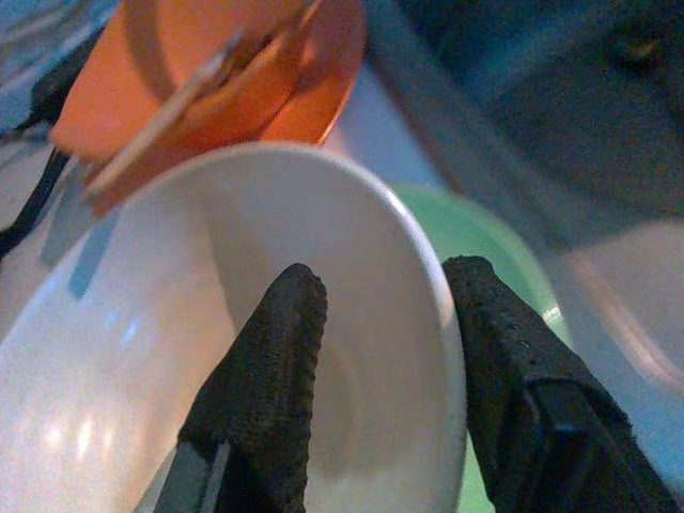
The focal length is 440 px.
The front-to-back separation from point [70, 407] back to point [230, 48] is 0.136 m.
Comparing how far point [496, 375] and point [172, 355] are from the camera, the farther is point [172, 355].
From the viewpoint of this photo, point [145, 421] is 0.153 m away.
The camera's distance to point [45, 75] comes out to 0.401 m.
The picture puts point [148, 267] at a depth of 0.154 m.
